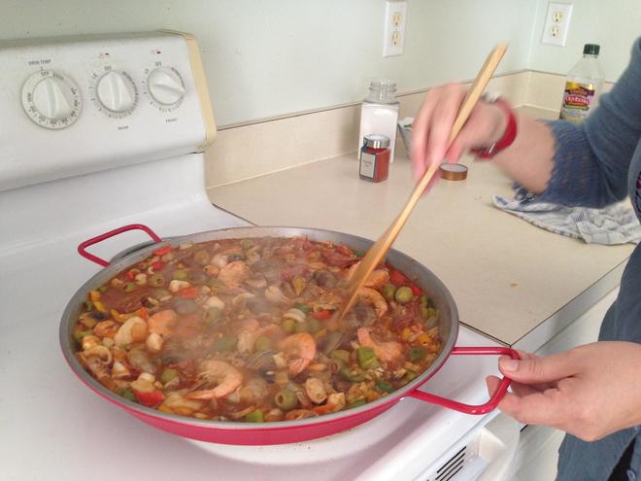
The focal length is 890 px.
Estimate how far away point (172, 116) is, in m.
1.185
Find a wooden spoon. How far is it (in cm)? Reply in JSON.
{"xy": [423, 182], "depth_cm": 95.8}
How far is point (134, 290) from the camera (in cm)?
105.3
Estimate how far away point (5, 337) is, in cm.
101.8
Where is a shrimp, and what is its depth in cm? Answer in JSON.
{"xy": [218, 378], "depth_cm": 93.8}
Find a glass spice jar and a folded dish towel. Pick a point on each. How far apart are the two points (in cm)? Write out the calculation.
Glass spice jar: at (374, 157), depth ≈ 145.4 cm
Folded dish towel: at (576, 219), depth ≈ 133.5 cm
Difference in the image plane ≈ 31.3 cm
Depth difference = 145.4 - 133.5 = 11.9 cm
Distance = √(difference in the image plane² + depth difference²) = √(31.3² + 11.9²) = 33.5 cm
